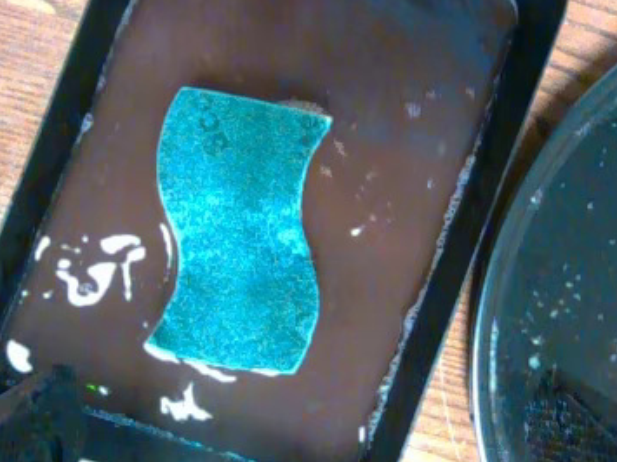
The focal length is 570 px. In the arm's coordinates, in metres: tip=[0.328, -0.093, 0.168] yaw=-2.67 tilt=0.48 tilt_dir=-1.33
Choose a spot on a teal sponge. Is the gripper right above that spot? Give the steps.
Teal sponge: at (238, 230)
Spot straight below the gripper: (264, 274)
Error right in the picture: about -0.011 m
Error up in the picture: about 0.022 m
Picture right, in the arm's axes = (cos(yaw), sin(yaw)) = (cos(-2.67), sin(-2.67)) = (-0.891, -0.454)
Picture up, in the arm's axes = (-sin(yaw), cos(yaw)) = (0.454, -0.891)
Move = error right * picture right + error up * picture up = -0.011 * (-0.891, -0.454) + 0.022 * (0.454, -0.891) = (0.020, -0.015) m
New position = tip + move = (0.328, -0.093) + (0.020, -0.015) = (0.348, -0.108) m
Length of the move = sqrt(0.020^2 + (-0.015)^2) = 0.025 m
Lined up (within 0.02 m)? 0.025 >= 0.02, so no
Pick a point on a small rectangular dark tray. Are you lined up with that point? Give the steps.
Small rectangular dark tray: at (94, 112)
Spot straight below the gripper: (264, 274)
Error right in the picture: about -0.077 m
Error up in the picture: about 0.074 m
Picture right, in the arm's axes = (cos(yaw), sin(yaw)) = (cos(-2.67), sin(-2.67)) = (-0.891, -0.454)
Picture up, in the arm's axes = (-sin(yaw), cos(yaw)) = (0.454, -0.891)
Move = error right * picture right + error up * picture up = -0.077 * (-0.891, -0.454) + 0.074 * (0.454, -0.891) = (0.102, -0.031) m
New position = tip + move = (0.328, -0.093) + (0.102, -0.031) = (0.430, -0.124) m
Length of the move = sqrt(0.102^2 + (-0.031)^2) = 0.107 m
Lined up (within 0.02 m)? 0.107 >= 0.02, so no
